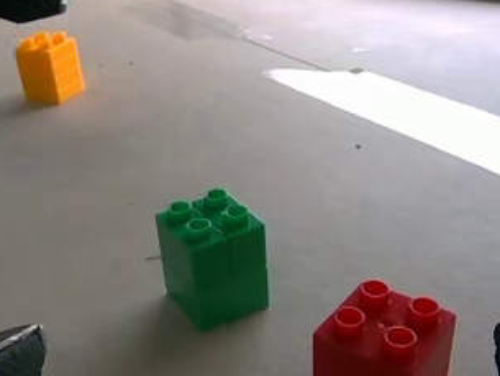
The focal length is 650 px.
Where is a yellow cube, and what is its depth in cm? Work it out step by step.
Location: (48, 66)
Endpoints: (43, 32), (56, 103)
Span in pixels = √((56 - 43)² + (103 - 32)²) = 72 px
True span ≈ 4.9 cm
Depth = focal length · true span / span in pixels = 650 · 4.9 / 72 = 44.2 cm
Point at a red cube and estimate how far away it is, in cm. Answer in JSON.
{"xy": [382, 366], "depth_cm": 17.4}
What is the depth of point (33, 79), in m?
0.444
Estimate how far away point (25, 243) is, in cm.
30.0
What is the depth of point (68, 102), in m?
0.445
